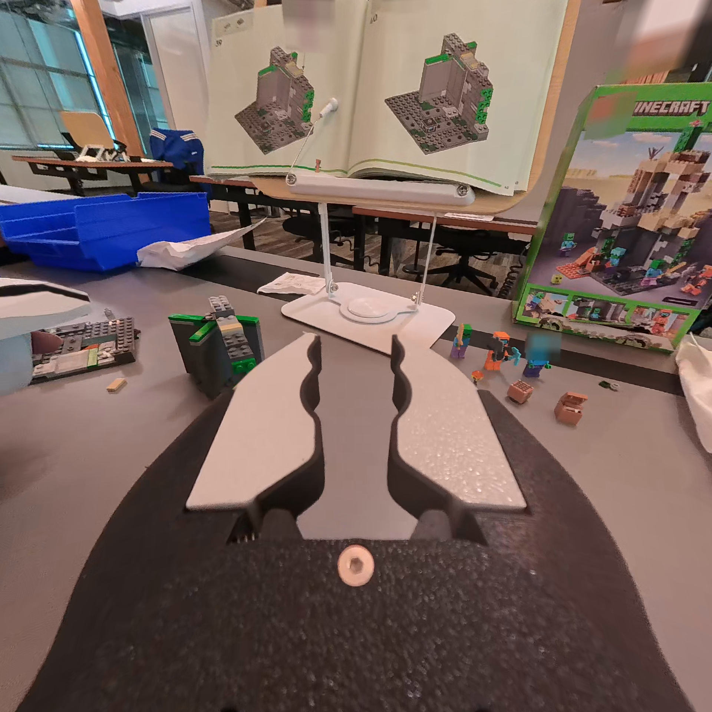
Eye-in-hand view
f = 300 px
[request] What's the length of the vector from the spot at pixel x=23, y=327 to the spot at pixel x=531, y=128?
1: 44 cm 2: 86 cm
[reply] 1
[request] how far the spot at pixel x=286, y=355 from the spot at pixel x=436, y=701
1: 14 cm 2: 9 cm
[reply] 2
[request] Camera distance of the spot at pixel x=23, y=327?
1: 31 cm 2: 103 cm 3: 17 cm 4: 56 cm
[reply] 3
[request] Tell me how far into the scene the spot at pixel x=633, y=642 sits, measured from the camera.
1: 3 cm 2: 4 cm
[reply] 2
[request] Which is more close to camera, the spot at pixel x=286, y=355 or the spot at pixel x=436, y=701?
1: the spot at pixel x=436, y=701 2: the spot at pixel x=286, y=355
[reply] 1
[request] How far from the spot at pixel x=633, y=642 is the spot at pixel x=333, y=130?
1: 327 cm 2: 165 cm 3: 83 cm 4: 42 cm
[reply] 4
